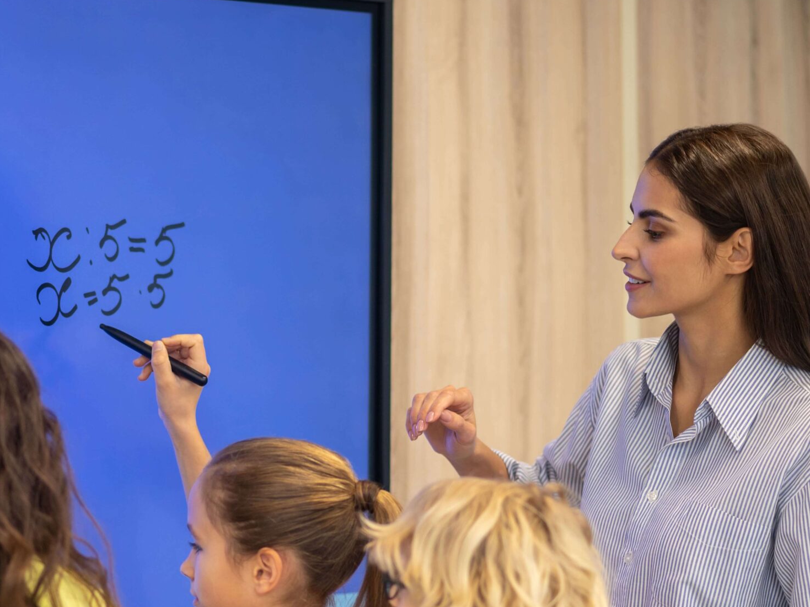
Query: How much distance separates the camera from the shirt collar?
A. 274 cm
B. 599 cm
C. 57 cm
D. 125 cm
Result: A.
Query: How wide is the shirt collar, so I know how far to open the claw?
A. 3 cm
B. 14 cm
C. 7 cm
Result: B.
